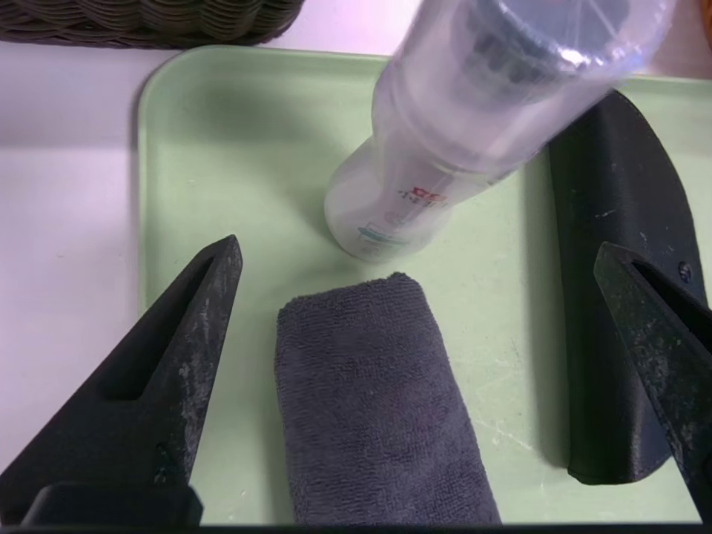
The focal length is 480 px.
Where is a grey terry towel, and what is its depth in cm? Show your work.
Location: (382, 451)
Edges: (285, 438), (460, 395)
Apparent size = √((460 - 285)² + (438 - 395)²) = 180 px
True size ≈ 6.4 cm
Depth = focal length · true size / apparent size = 480 · 6.4 / 180 = 17.1 cm
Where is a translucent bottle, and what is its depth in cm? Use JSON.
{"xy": [503, 65], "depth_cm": 7.8}
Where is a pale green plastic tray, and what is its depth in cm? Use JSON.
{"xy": [256, 113], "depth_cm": 21.7}
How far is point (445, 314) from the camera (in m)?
0.218
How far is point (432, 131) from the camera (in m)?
0.100
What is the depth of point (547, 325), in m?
0.229
